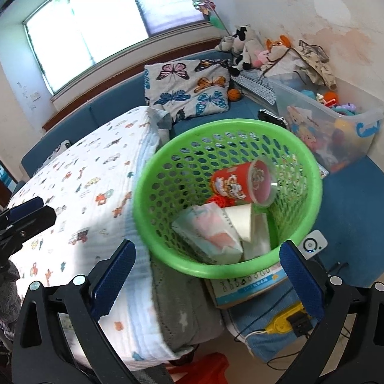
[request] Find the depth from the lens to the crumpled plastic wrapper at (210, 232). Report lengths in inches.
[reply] It's 11.9 inches away.
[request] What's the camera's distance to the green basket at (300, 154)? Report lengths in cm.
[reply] 22.9 centimeters, roughly.
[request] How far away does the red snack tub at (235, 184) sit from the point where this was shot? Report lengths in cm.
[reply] Roughly 30.8 centimeters.
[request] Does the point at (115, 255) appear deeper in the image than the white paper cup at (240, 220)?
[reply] no
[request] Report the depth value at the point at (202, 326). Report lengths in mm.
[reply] About 286 millimeters from the camera.
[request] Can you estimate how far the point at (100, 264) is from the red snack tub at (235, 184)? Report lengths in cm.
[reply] Around 26.2 centimeters.
